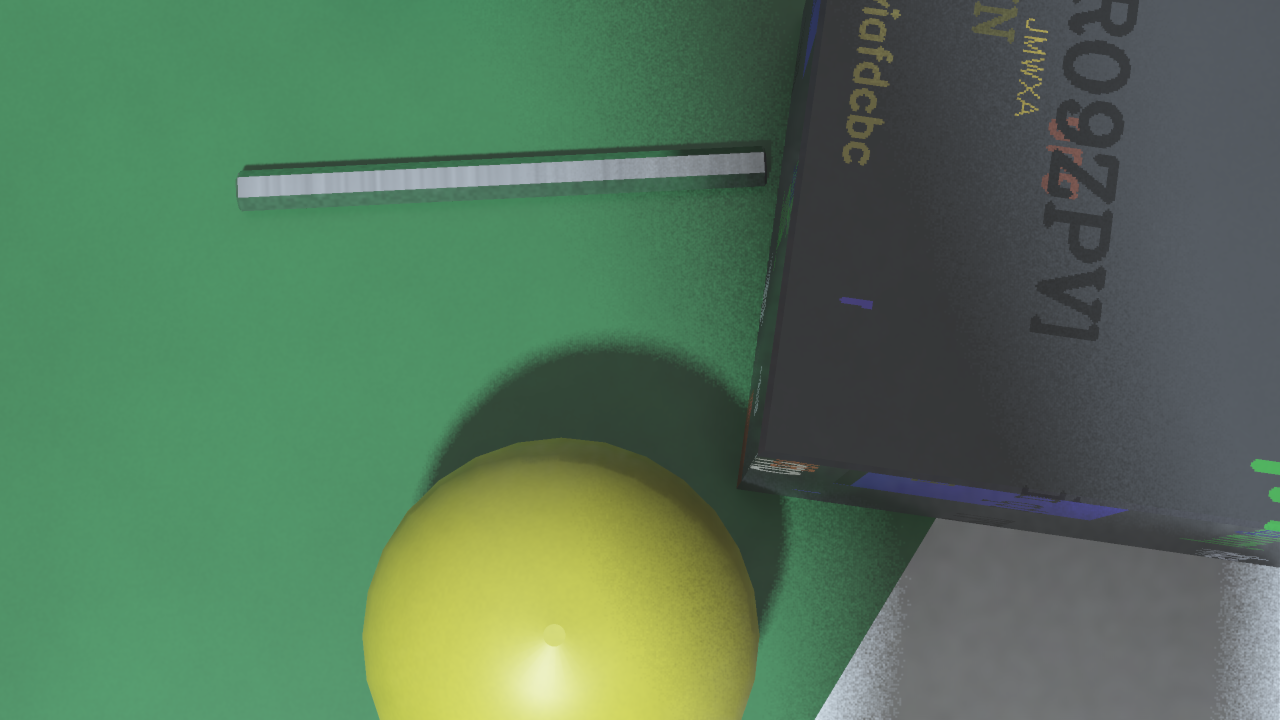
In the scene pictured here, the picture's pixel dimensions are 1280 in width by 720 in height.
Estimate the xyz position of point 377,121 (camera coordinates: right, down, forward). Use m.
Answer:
(-0.042, -0.038, 0.365)

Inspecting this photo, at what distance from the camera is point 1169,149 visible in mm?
297

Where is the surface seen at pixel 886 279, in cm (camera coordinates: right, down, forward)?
(3.2, -1.0, 29.5)

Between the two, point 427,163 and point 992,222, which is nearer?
point 992,222

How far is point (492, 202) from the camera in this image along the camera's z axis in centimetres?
36.3

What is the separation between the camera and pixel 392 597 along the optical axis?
31.1 centimetres

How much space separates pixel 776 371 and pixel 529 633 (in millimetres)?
48

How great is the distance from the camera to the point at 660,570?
305 millimetres

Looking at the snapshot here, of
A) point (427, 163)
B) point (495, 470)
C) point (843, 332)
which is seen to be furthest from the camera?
point (427, 163)

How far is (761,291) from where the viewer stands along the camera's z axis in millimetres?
362

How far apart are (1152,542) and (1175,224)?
6.5 centimetres

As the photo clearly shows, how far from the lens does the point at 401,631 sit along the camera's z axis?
1.011 feet

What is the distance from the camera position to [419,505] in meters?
0.321

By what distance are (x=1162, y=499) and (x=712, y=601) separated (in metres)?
0.062

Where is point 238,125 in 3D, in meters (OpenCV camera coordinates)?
(-0.065, -0.038, 0.365)

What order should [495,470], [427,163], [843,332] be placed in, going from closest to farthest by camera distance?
1. [843,332]
2. [495,470]
3. [427,163]

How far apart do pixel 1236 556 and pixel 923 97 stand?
9.6cm

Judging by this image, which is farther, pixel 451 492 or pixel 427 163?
pixel 427 163

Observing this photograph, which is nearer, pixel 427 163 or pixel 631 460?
pixel 631 460

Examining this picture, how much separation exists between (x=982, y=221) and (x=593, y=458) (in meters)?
0.064

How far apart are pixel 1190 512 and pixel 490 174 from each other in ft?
0.412

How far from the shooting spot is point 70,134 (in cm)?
36.5

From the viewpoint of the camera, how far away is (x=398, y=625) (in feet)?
1.014
